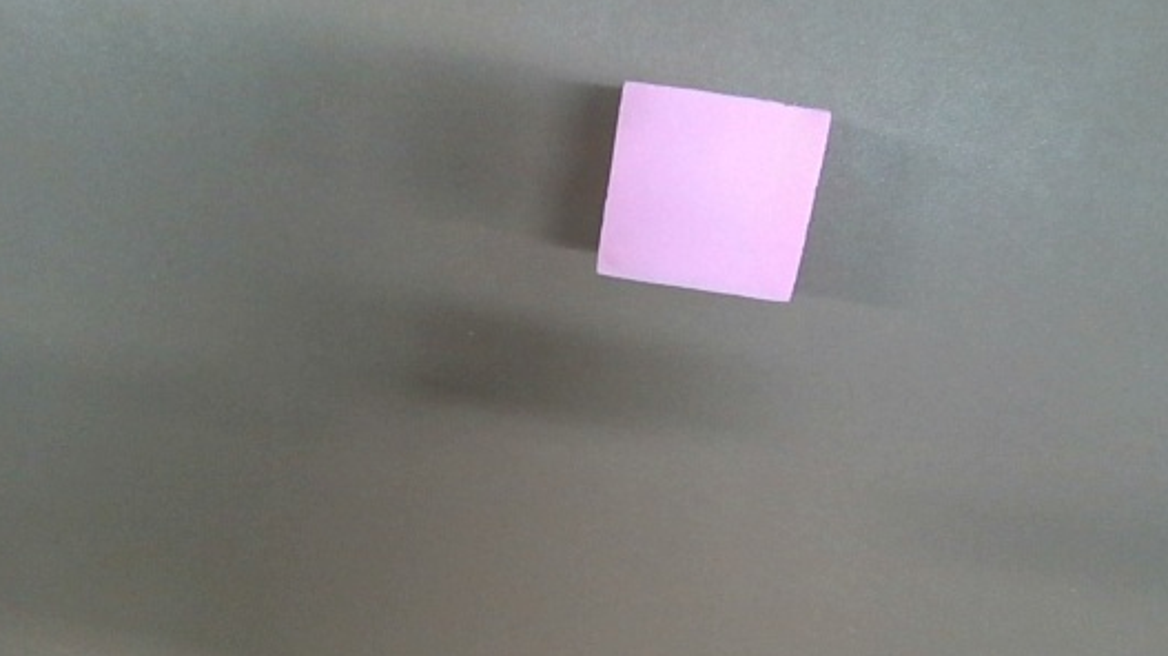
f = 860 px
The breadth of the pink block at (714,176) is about 6.2 cm.
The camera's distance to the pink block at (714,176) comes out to 25.9 cm.
